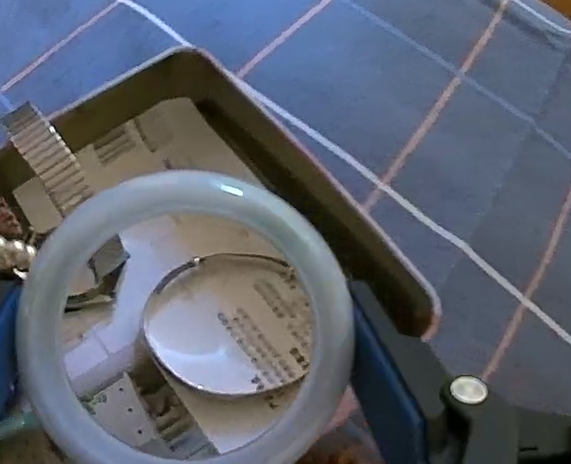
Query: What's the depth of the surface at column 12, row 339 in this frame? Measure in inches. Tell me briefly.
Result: The surface at column 12, row 339 appears at a camera distance of 3.8 inches.
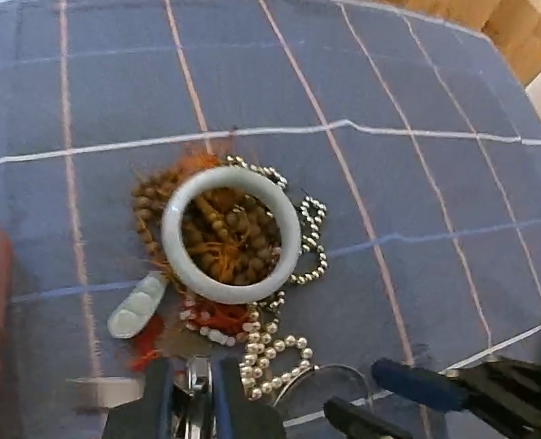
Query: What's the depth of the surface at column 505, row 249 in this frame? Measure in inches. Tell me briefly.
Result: The surface at column 505, row 249 appears at a camera distance of 12.6 inches.
